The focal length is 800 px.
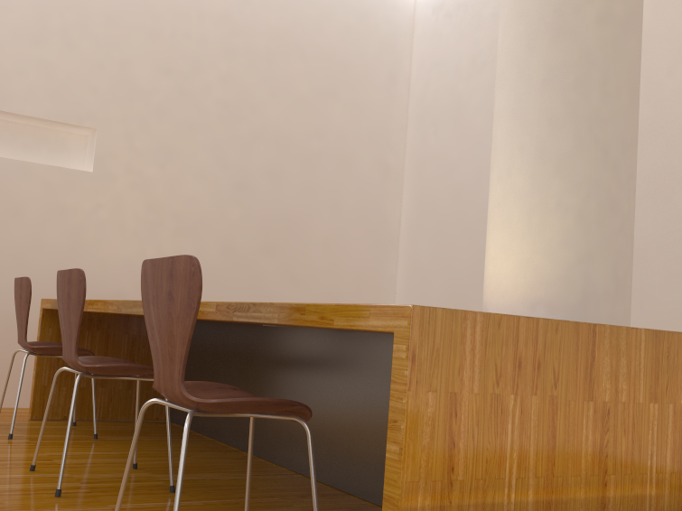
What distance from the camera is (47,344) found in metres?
3.82

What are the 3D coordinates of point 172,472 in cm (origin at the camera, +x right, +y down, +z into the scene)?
(-55, 70, 258)

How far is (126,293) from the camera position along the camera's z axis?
188 inches

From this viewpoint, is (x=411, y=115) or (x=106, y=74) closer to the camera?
(x=106, y=74)

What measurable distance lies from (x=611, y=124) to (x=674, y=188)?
72.6 inches

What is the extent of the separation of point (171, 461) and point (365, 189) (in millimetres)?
3390

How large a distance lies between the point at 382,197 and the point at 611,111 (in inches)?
139

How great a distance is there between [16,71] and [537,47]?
3273mm

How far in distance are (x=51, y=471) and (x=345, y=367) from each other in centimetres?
108

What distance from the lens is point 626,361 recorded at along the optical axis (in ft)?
5.34

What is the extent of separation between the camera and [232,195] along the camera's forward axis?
5161mm

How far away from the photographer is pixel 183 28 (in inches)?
198

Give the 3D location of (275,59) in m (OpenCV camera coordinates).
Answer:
(-0.44, -1.32, 5.37)

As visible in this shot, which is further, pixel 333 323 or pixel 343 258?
pixel 343 258

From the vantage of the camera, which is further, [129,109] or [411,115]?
[411,115]

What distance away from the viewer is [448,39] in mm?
5604

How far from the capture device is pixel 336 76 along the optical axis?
561 cm

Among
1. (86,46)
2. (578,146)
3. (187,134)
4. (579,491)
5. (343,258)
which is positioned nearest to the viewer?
(579,491)

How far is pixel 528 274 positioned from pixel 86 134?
3472 mm

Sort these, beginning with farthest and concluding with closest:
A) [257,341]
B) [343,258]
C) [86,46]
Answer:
1. [343,258]
2. [86,46]
3. [257,341]

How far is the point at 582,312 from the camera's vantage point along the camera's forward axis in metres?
2.20

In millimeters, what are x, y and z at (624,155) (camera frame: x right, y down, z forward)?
(806, -284, 2291)

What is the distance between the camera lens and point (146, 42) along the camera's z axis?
4.91 meters
